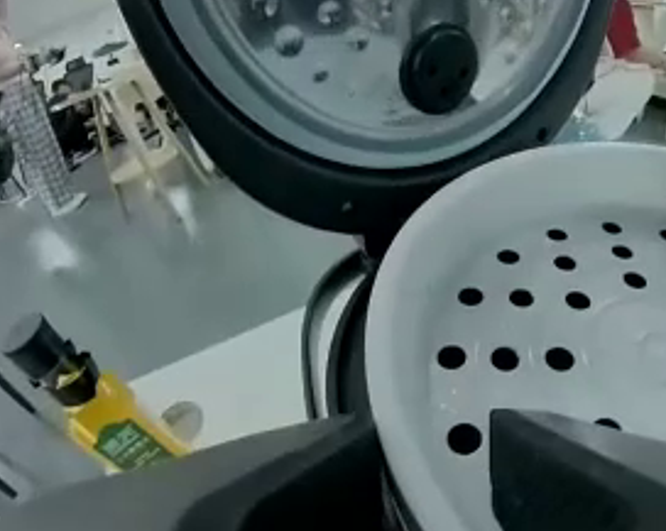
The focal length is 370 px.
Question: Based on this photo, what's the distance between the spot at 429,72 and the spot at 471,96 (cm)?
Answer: 3.3 centimeters

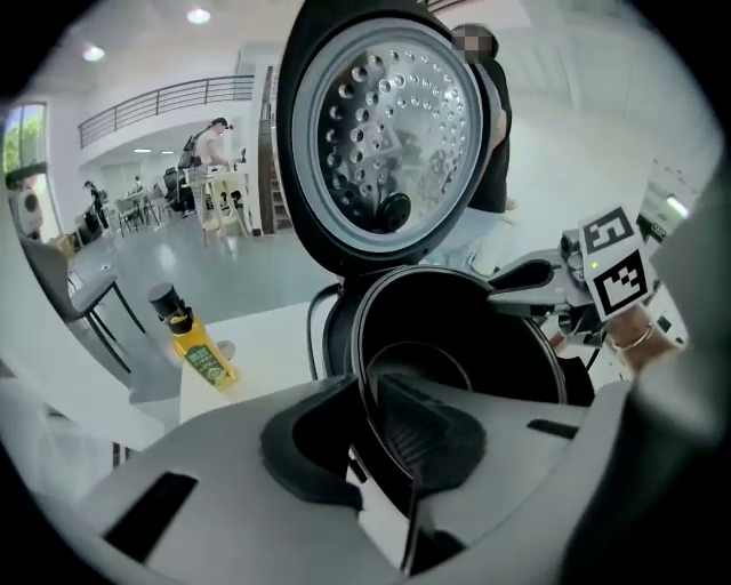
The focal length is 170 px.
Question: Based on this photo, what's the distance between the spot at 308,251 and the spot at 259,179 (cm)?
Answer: 206.9 centimeters

